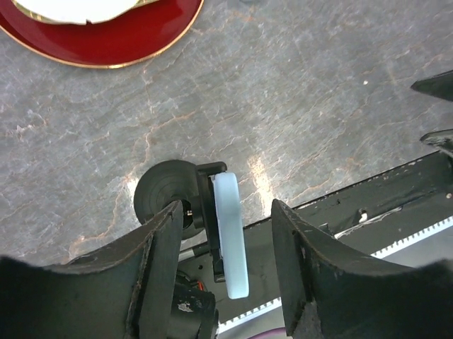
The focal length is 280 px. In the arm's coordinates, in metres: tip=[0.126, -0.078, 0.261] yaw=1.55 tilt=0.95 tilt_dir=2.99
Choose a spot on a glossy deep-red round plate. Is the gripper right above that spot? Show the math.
Glossy deep-red round plate: at (122, 42)
Going straight down, the gripper lands at: (225, 204)
Offset right in the picture ≈ -0.107 m
Offset up in the picture ≈ 0.212 m
Picture right, in the arm's axes = (cos(yaw), sin(yaw)) = (cos(1.55), sin(1.55)) = (0.021, 1.000)
Picture up, in the arm's axes = (-sin(yaw), cos(yaw)) = (-1.000, 0.021)
Move = offset right · picture right + offset up · picture up = -0.107 · (0.021, 1.000) + 0.212 · (-1.000, 0.021) = (-0.214, -0.103) m
New position = tip + move = (0.126, -0.078) + (-0.214, -0.103) = (-0.088, -0.181) m
Length of the move = √((-0.214)² + (-0.103)²) = 0.237 m
Lined up (within 0.02 m)? 0.237 ≥ 0.02, so no
